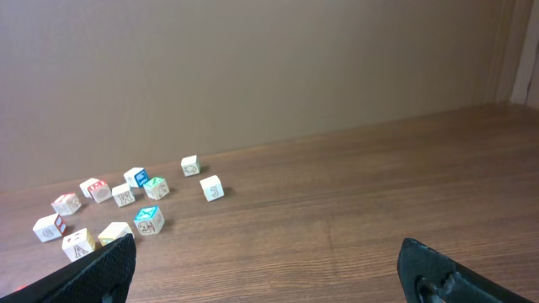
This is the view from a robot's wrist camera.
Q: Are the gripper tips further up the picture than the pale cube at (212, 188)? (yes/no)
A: No.
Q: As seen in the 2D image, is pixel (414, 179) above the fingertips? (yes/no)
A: Yes.
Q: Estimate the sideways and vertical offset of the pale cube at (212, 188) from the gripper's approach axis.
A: To center the pale cube at (212, 188) on the tool axis, the gripper moves 9.2cm to the left and 17.4cm down.
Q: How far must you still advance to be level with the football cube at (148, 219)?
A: 24.8cm ahead.
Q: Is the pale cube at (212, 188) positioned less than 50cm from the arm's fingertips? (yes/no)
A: Yes.
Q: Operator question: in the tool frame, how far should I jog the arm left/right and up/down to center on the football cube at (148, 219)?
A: Move the gripper 17.5cm to the left and 18.6cm down.
